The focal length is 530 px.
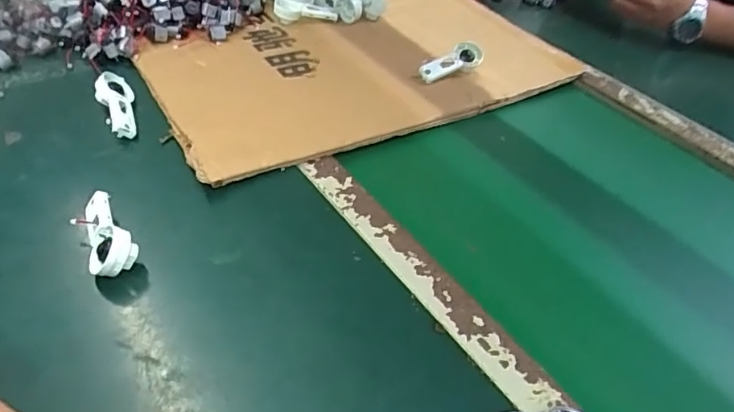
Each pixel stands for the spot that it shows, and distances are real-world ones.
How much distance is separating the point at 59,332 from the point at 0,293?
0.196ft

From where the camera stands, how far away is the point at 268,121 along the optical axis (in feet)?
1.912

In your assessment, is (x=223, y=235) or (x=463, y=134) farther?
(x=463, y=134)

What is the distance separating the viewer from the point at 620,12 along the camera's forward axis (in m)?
0.885

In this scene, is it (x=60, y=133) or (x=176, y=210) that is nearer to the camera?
(x=176, y=210)

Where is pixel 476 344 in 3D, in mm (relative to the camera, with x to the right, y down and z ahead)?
(85, 106, 406)

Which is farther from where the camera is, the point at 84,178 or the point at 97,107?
the point at 97,107

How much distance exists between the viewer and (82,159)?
0.534 meters

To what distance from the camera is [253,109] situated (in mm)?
607

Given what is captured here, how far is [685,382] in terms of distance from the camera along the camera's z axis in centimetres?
41.7

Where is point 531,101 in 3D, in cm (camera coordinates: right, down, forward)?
(22.3, -14.1, 71.4)

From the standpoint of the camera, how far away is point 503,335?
416 mm

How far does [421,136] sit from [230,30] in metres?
0.306

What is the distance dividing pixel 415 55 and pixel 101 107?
414 mm

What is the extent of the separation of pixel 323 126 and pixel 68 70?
34.1cm

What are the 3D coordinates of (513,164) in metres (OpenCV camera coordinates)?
(0.166, -0.047, 0.594)

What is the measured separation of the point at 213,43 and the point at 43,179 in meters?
0.299

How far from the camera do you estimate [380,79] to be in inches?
25.77

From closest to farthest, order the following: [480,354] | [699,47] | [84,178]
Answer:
[480,354]
[84,178]
[699,47]

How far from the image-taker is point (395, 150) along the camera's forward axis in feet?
1.948

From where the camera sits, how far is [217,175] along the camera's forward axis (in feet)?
1.654

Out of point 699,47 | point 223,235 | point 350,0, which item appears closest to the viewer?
point 223,235

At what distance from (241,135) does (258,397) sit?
0.943 ft
